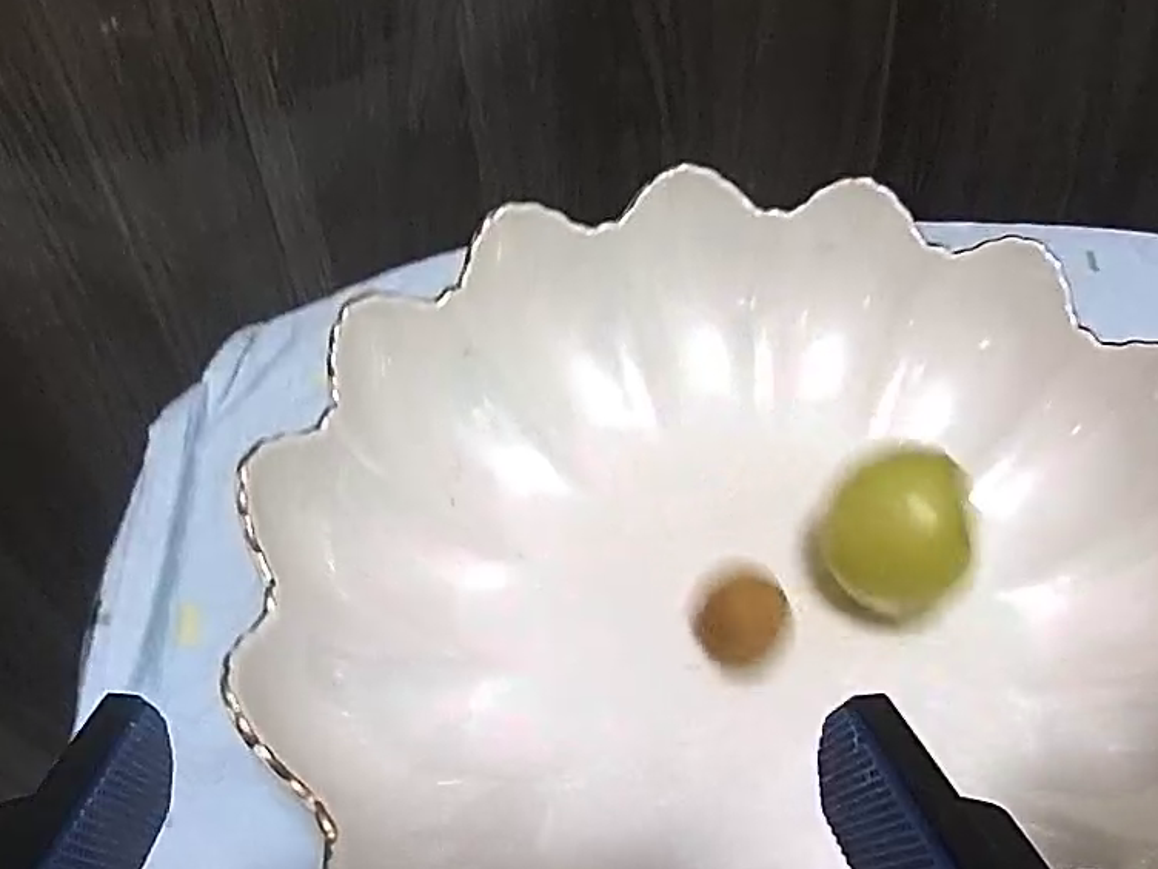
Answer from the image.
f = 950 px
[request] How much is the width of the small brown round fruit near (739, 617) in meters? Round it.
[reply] around 0.03 meters
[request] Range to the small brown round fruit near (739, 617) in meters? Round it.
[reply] around 0.26 meters
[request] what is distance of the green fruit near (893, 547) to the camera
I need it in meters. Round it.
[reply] around 0.25 meters
